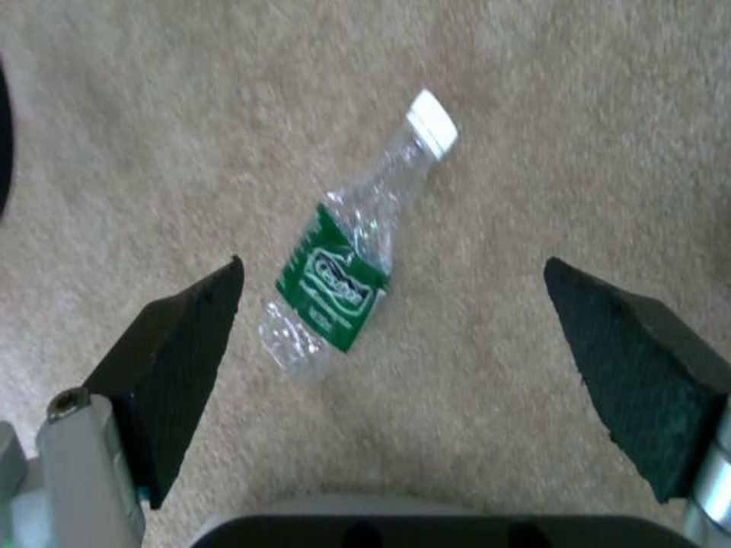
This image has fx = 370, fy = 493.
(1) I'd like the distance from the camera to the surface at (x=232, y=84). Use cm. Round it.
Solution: About 32 cm from the camera.
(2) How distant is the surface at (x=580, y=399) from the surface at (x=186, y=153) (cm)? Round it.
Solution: Around 36 cm, point to point.
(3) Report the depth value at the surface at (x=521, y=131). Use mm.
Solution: Looks like 248 mm.
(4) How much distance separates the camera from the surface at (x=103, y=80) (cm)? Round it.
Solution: I'd say 37 cm.
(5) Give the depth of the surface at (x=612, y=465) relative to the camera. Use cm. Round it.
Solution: About 24 cm from the camera.
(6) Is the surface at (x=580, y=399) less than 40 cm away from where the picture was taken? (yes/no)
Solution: yes
